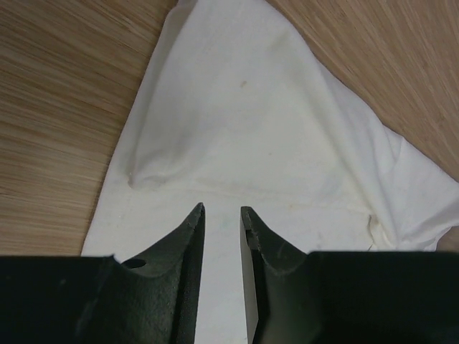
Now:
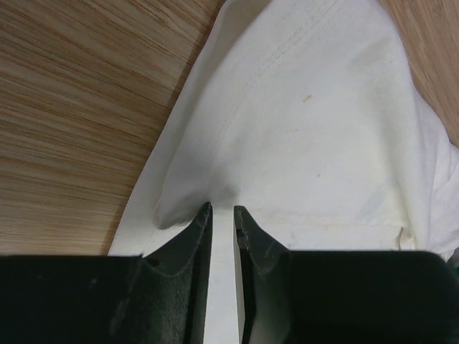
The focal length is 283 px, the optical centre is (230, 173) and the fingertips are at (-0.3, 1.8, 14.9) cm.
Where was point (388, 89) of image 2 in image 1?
[302, 73]
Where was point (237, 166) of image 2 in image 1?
[197, 141]
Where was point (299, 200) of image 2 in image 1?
[257, 175]
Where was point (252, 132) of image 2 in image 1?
[204, 111]
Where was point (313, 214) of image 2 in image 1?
[274, 192]
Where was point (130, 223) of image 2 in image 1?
[111, 187]
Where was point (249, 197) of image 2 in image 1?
[210, 171]
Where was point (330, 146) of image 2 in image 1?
[276, 127]
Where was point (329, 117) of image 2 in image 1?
[268, 101]
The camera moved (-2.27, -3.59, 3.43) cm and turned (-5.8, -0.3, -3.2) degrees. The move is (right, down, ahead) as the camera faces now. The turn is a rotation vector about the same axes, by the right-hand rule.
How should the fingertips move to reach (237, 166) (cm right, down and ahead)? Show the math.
Same point in image 1: (197, 141)
Lens distortion: small
Without the rotation = (197, 141) rotated by (5.8, 0.3, 3.2) degrees = (201, 110)
Parallax in y = 110 - 166 = -56 px
Pixels from centre = 110 - 173 = -63 px
Depth = (focal length * move down - pixels from centre * move ahead) / parallax = (283 * (-3.59) - (-63) * 3.43) / (-56) = (-1015.97 - (-216.09)) / (-56) = -799.88 / (-56) = 14.3 cm
Right of the camera = (x - centre x) * depth / focal length = (237 - 230) * 14.3 / 283 = 0.4 cm
Down from the camera = (y - centre y) * depth / focal length = (166 - 173) * 14.3 / 283 = -0.4 cm
Offset = (right, down, depth) - fingertips = (0.4, -0.4, 14.3) - (-0.3, 1.8, 14.9) = (0.7, -2.2, -0.6) cm
Is that point where the fingertips would close? no
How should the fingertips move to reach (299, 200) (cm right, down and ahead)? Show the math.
Same point in image 1: (257, 175)
Lens distortion: small
Without the rotation = (257, 175) rotated by (5.8, 0.3, 3.2) degrees = (259, 148)
Parallax in y = 148 - 200 = -52 px
Pixels from centre = 148 - 173 = -25 px
Depth = (focal length * move down - pixels from centre * move ahead) / parallax = (283 * (-3.59) - (-25) * 3.43) / (-52) = (-1015.97 - (-85.75)) / (-52) = -930.22 / (-52) = 17.9 cm
Right of the camera = (x - centre x) * depth / focal length = (299 - 230) * 17.9 / 283 = 4.4 cm
Down from the camera = (y - centre y) * depth / focal length = (200 - 173) * 17.9 / 283 = 1.7 cm
Offset = (right, down, depth) - fingertips = (4.4, 1.7, 17.9) - (-0.3, 1.8, 14.9) = (4.7, -0.1, 3.0) cm
Is that point where the fingertips would close? no
